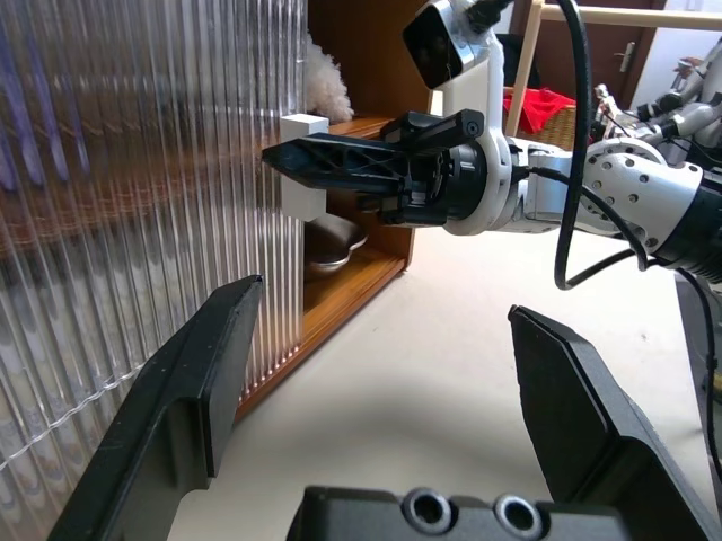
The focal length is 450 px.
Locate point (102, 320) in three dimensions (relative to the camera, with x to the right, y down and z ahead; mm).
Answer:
(-103, 19, 176)

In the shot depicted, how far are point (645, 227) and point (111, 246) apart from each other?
270 mm

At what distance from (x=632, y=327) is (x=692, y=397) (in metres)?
0.089

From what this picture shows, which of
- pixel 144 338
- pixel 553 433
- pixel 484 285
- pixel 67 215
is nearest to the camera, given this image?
pixel 553 433

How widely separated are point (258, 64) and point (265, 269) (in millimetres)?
108

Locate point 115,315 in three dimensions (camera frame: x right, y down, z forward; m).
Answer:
(-0.100, 0.018, 0.181)

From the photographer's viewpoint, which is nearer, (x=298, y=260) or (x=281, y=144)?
(x=281, y=144)

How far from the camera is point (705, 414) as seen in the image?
32.8cm

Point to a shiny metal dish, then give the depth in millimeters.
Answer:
[332, 241], 404 millimeters

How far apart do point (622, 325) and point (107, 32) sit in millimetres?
450

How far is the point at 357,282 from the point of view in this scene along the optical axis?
41.0 centimetres

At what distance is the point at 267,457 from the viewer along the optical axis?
10.64 inches

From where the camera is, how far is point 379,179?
8.89 inches

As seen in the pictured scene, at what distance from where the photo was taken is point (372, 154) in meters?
0.228

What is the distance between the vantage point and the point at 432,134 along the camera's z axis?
0.214 metres

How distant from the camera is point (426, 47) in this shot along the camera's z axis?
24.5 centimetres

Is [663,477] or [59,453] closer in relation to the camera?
[663,477]

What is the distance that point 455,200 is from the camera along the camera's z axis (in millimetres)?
239
